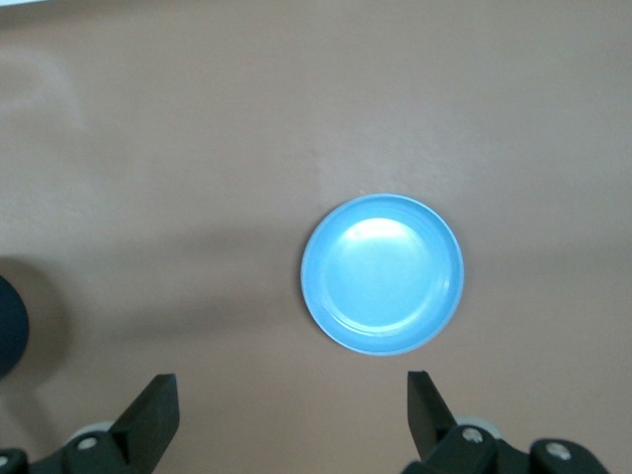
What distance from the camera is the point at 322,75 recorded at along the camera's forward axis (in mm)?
470

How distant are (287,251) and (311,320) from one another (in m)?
0.093

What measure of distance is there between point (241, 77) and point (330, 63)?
10.9 centimetres

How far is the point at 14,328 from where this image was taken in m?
0.456

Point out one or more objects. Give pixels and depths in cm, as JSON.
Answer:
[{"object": "pot", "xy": [7, 327], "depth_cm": 44.5}]

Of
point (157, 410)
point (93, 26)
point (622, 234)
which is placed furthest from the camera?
point (622, 234)

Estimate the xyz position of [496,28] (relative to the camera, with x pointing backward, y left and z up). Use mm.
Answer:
(-471, -221, 255)

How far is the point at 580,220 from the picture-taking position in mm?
491

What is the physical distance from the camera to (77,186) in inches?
18.58

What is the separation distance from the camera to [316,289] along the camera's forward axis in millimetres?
473

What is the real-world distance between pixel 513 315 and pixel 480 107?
268 mm

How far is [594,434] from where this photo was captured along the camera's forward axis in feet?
1.679

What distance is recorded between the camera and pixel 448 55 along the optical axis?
1.549ft

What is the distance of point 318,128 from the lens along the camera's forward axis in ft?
1.557

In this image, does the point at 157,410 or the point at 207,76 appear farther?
the point at 207,76

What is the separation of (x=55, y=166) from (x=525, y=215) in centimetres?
58.4

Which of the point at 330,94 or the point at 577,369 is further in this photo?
the point at 577,369

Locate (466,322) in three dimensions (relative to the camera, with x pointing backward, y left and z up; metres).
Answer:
(-0.497, -0.193, -0.110)
